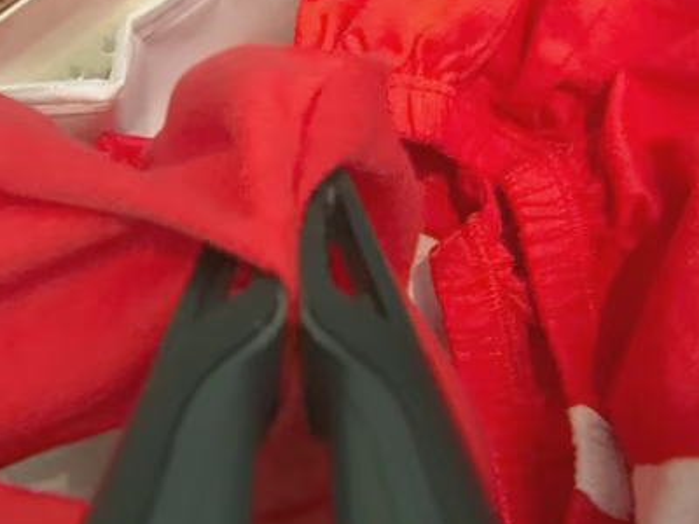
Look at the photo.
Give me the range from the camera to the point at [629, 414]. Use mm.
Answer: 196 millimeters.
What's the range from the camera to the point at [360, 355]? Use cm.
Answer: 7.8 centimeters.
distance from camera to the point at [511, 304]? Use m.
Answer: 0.235 meters.
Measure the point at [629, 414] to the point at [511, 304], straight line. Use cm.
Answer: 4.8 centimeters.
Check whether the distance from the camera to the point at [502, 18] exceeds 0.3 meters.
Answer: No.
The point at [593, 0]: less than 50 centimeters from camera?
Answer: Yes.
